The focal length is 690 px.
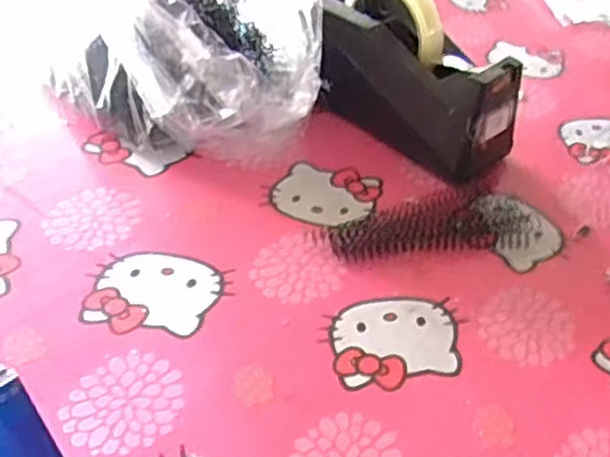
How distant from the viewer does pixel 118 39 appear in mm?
554

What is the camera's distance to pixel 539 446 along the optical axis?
1.278ft

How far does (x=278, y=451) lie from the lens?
0.382 metres

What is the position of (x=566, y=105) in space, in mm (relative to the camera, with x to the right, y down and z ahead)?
(253, -120, 660)

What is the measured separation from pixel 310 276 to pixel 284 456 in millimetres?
137

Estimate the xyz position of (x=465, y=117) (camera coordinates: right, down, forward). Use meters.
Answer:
(0.121, -0.084, 0.520)

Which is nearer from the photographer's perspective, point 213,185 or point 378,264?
point 378,264

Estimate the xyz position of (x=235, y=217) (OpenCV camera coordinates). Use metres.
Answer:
(-0.051, -0.008, 0.522)

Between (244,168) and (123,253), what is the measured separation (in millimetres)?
128

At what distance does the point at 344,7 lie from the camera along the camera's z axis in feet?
1.876

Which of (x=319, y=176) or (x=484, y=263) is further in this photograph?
(x=319, y=176)

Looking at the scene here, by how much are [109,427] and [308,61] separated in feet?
1.037

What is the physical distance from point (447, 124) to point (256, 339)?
0.227 metres

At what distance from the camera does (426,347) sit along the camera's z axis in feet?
1.436

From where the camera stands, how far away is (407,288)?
474 mm

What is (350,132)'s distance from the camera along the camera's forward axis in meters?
0.610

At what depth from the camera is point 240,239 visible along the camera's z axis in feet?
1.652

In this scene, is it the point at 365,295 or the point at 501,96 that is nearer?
the point at 365,295

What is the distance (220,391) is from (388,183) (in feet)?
0.760

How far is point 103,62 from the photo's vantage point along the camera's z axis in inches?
22.86

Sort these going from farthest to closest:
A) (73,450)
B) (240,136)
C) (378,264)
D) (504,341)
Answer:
(240,136) → (378,264) → (504,341) → (73,450)

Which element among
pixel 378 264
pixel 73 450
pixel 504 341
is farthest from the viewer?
pixel 378 264

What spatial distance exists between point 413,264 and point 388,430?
135 mm
